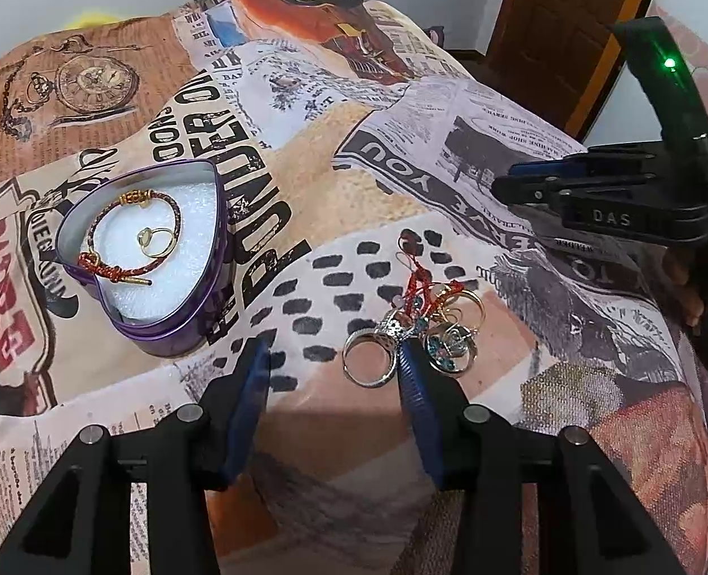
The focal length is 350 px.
Q1. i need the depth for pixel (80, 160)
Measure in m. Digits only.
A1. 0.281

Q2. depth from camera for pixel (356, 284)
Measure in m. Digits only.
A2. 0.138

Q3. Distance of pixel (410, 273) from the lens, in m? Digits only.
A3. 0.147

Q4. From this vantage point, how far off is pixel (480, 183), in m? Digits only.
A4. 0.211

Q5. what is distance of pixel (303, 362) to the camera
Measure in m. Digits only.
A5. 0.119

